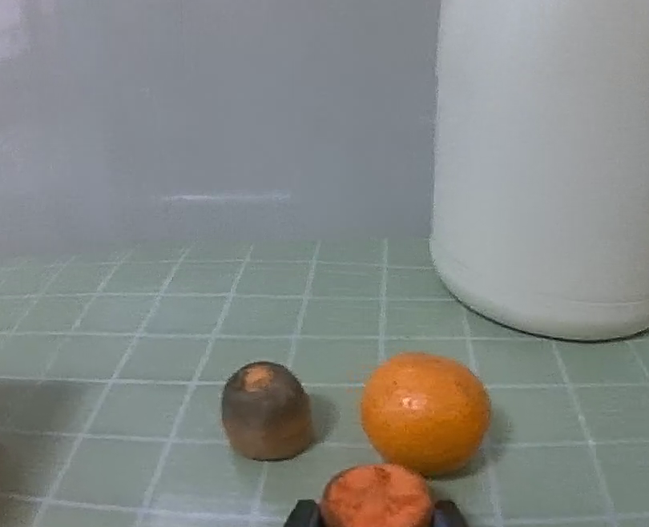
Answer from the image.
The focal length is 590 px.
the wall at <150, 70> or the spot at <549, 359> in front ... spot at <549, 359>
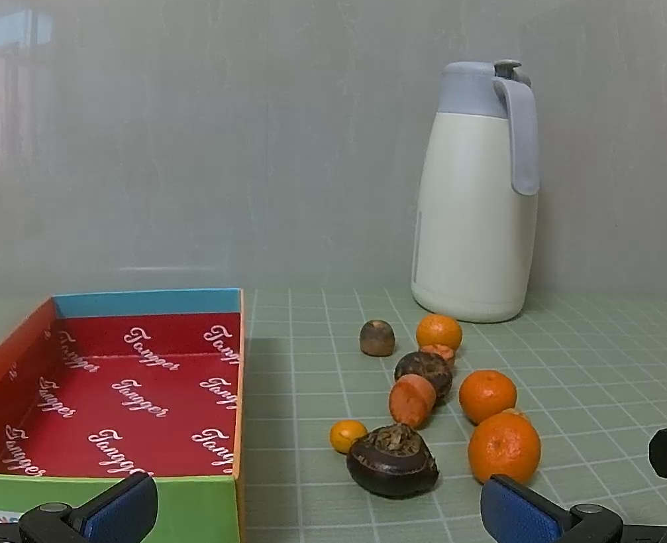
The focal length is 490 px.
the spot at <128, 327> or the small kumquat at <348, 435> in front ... small kumquat at <348, 435>
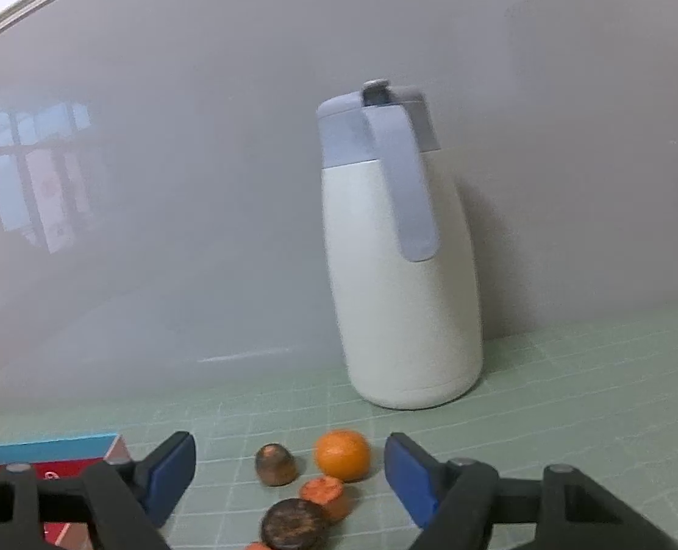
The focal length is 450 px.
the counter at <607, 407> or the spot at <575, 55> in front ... counter at <607, 407>
